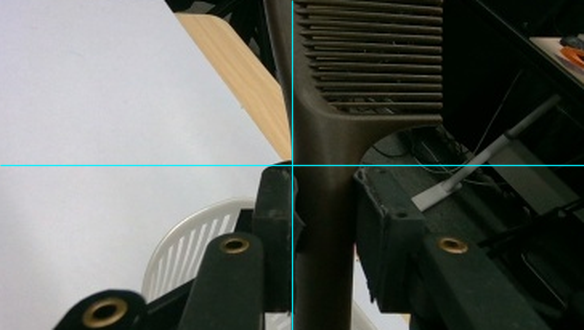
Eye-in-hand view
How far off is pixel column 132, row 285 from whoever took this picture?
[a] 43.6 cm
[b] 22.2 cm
b
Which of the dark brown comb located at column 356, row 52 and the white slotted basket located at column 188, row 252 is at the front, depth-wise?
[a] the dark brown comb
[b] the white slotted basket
a
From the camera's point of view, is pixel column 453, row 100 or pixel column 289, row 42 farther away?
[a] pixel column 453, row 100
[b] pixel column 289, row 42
a
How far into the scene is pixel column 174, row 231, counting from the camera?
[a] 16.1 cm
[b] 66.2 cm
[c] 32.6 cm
a
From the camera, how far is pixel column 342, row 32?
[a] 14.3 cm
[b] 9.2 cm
b
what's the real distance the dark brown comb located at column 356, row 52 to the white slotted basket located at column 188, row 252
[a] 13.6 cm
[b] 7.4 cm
a
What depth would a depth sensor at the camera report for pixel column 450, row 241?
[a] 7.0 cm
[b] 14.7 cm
a
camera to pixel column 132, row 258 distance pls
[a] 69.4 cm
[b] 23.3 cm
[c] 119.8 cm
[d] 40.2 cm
b
